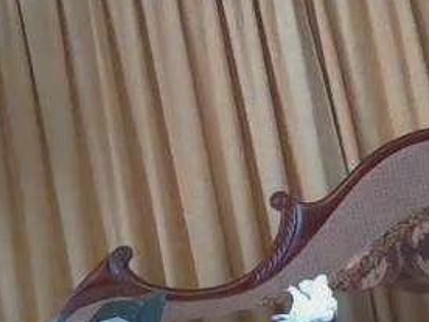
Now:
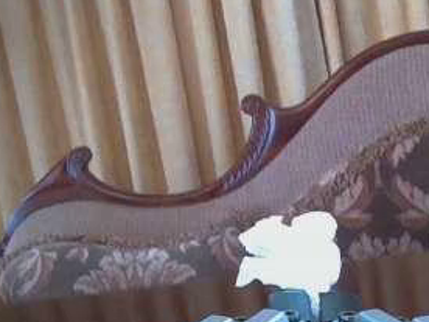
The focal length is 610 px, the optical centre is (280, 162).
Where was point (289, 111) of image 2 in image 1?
[315, 205]
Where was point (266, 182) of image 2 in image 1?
[296, 271]
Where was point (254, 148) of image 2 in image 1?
[283, 241]
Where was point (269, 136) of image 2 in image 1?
[297, 228]
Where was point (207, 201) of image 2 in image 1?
[240, 293]
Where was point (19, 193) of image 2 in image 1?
[58, 299]
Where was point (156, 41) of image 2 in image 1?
[188, 152]
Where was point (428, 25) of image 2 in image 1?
out of view
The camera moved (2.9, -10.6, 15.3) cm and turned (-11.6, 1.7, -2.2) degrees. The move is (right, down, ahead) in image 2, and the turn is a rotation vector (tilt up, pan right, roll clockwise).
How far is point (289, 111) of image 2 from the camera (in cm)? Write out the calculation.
Match in image 1: (315, 205)
Lens distortion: small
With the camera's turn undone = (315, 205) rotated by (11.6, -1.7, 2.2) degrees = (298, 82)
Disparity in y = 82 − 111 = -29 px
Pixels from centre = 82 − 162 = -80 px
Depth = (focal length × move down − pixels from centre × move ahead) ÷ disparity = (610 × (-10.6) − (-80) × 15.3) ÷ (-29) = (-6466 − (-1224)) ÷ (-29) = -5242 ÷ (-29) = 180.8 cm
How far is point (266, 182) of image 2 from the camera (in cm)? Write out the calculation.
Match in image 1: (296, 271)
Lens distortion: small
With the camera's turn undone = (296, 271) rotated by (11.6, -1.7, 2.2) degrees = (276, 147)
Disparity in y = 147 − 182 = -35 px
Pixels from centre = 147 − 162 = -15 px
Depth = (focal length × move down − pixels from centre × move ahead) ÷ disparity = (610 × (-10.6) − (-15) × 15.3) ÷ (-35) = (-6466 − (-229.5)) ÷ (-35) = -6236.5 ÷ (-35) = 178.2 cm
